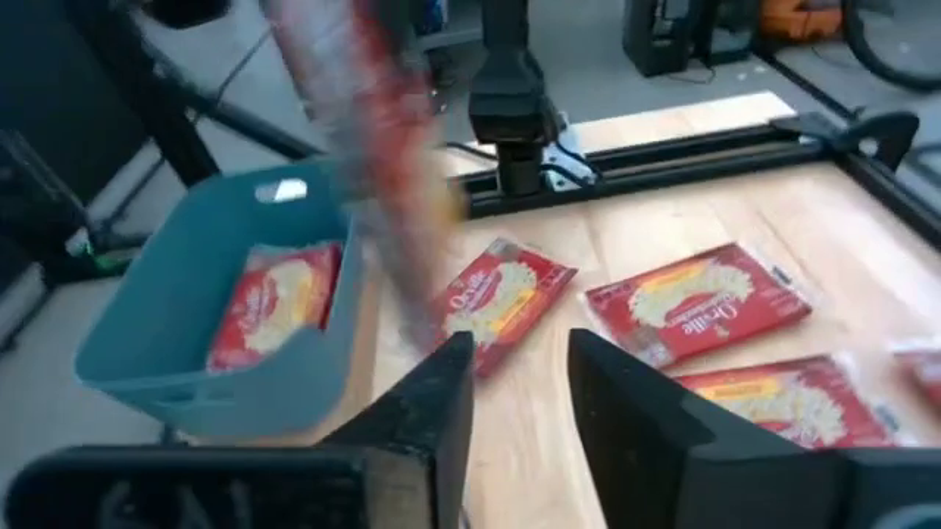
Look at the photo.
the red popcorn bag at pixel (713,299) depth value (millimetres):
424
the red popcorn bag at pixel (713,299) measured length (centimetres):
17.2
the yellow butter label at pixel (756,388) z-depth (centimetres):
35.9
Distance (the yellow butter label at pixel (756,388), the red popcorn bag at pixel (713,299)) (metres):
0.091
